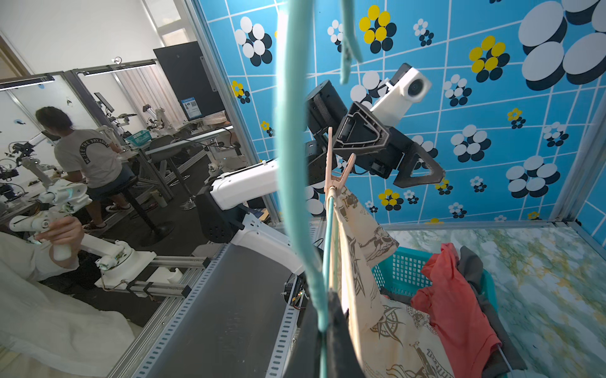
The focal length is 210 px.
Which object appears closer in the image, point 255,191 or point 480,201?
point 255,191

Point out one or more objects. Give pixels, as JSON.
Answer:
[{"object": "pink clothespin", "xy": [329, 170]}]

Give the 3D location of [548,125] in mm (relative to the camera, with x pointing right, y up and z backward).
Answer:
(635, 152, -574)

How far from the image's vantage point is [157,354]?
0.58 metres

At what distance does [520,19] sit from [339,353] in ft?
2.42

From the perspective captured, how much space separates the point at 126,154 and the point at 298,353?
2784 mm

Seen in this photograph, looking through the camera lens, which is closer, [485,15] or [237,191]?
[237,191]

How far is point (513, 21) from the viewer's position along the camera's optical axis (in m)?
0.48

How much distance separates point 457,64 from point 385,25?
208mm

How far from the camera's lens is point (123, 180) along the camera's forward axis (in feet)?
6.59

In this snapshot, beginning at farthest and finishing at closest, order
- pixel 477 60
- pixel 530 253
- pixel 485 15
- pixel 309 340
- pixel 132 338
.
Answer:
pixel 132 338, pixel 530 253, pixel 477 60, pixel 485 15, pixel 309 340

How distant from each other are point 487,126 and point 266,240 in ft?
2.22

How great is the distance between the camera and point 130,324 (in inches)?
29.60

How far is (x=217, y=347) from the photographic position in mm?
558

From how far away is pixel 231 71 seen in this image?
0.66 meters

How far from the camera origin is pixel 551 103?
54.7 centimetres

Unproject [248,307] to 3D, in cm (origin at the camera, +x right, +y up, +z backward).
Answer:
(-19.8, -34.2, -63.1)

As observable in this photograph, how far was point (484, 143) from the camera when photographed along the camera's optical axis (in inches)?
24.93
